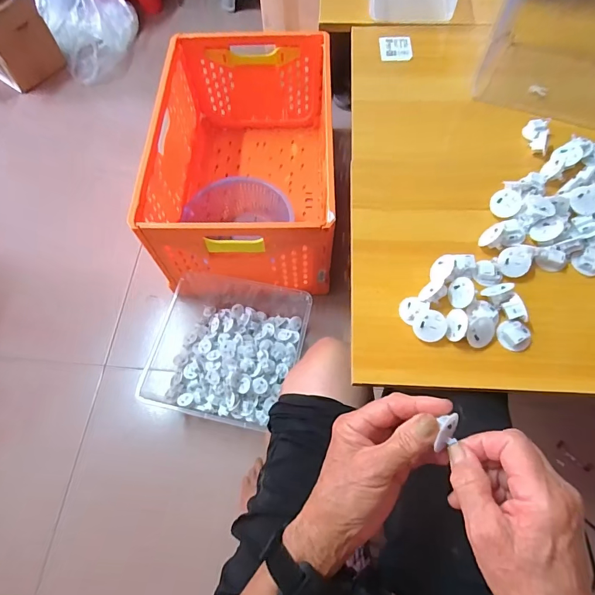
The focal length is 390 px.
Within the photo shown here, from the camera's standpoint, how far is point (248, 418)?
83.1cm

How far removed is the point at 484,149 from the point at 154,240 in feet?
1.96

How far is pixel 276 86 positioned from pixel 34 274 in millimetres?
909

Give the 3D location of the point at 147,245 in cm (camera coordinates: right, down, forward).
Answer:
(-30.1, -10.5, 78.2)

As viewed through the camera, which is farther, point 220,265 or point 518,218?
point 220,265

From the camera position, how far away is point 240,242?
2.558 ft

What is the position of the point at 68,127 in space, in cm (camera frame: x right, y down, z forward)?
(-76.7, -56.8, 130.4)

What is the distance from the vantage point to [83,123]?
1.35 m

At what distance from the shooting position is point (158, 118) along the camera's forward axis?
2.872 ft

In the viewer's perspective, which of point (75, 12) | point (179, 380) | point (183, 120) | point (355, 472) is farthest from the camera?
point (75, 12)

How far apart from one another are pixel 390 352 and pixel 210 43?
1005mm

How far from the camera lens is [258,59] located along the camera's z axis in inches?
40.77

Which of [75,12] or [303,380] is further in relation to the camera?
[75,12]

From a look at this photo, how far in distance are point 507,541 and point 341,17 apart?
753 millimetres

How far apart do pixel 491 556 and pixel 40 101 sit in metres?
1.67

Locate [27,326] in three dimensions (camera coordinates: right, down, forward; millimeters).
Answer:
(-814, 87, 1175)

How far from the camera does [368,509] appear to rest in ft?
0.94

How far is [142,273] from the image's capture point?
1.03 meters

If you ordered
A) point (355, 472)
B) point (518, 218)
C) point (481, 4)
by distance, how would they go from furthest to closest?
1. point (481, 4)
2. point (518, 218)
3. point (355, 472)

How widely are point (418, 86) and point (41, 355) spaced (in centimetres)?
125.8

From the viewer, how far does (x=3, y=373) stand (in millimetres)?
1136

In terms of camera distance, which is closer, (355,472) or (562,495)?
(562,495)

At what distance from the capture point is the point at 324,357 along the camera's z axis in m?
0.53
